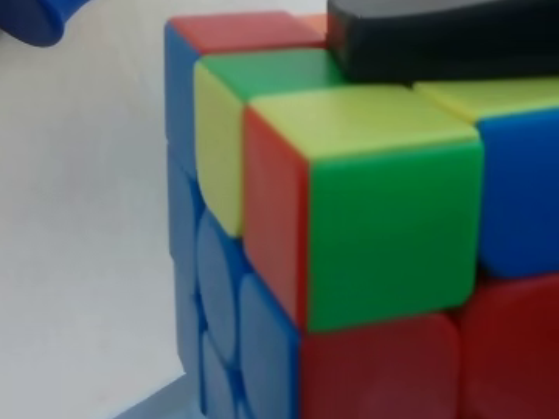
What's the camera's distance to the cube at (466, 320)? I need it in centimeters. Reply in plain English.
Answer:
The cube at (466, 320) has a depth from the camera of 10.5 centimetres.
How far is the cube at (466, 320) away from the surface at (87, 16)? I need it in centimeters. Reply in plain English.
Answer:
A string stretched from the cube at (466, 320) to the surface at (87, 16) would measure 31.9 centimetres.
The surface at (545, 124) and the surface at (92, 402): which of them is farther from the lens? Reply in plain English.
Answer:
Checking the surface at (545, 124) against the surface at (92, 402), the farther from the camera turns out to be the surface at (92, 402).
What depth would a depth sensor at the camera report for the surface at (149, 370)? I need it in centimeters. Reply in plain English.
Answer:
By my estimate, the surface at (149, 370) is 42.4 centimetres from the camera.
